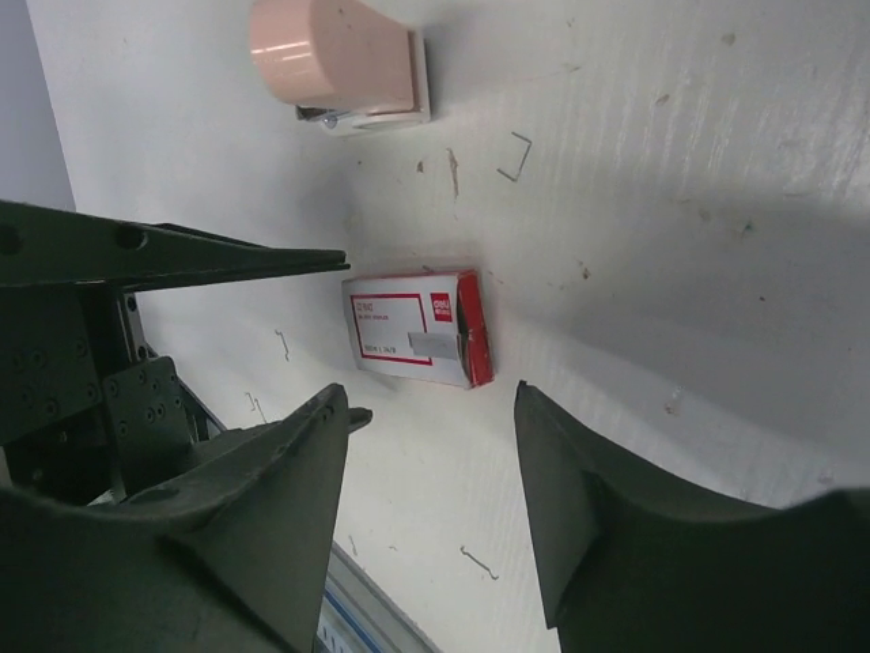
Measured from the camera, the farther of the stapler and the box is the box.
The real width of the box is roughly 1.6 inches.
The 3D distance between the box at pixel column 415, row 327 and the stapler at pixel column 347, row 61 comes to 3.8 inches.
